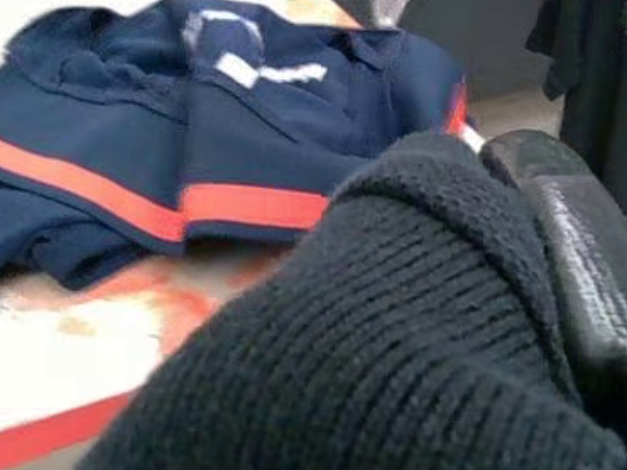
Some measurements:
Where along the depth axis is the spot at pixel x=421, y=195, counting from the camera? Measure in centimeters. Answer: ~6.6 centimeters
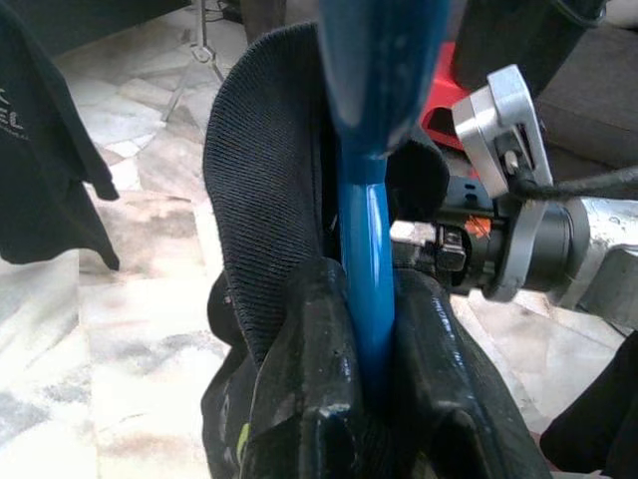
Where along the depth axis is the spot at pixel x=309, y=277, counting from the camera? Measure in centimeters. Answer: ~8.6 centimeters
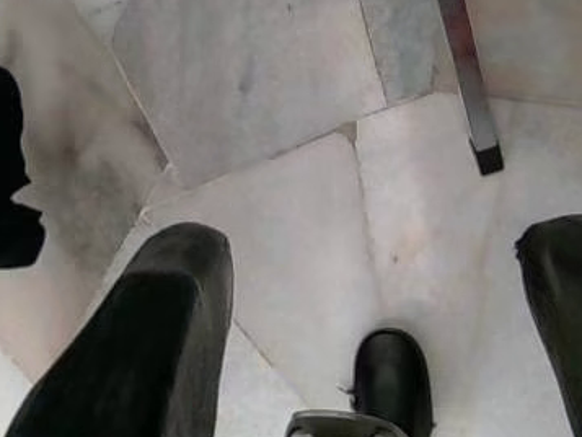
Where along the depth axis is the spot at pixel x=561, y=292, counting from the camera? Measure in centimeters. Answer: ~8.7 centimeters
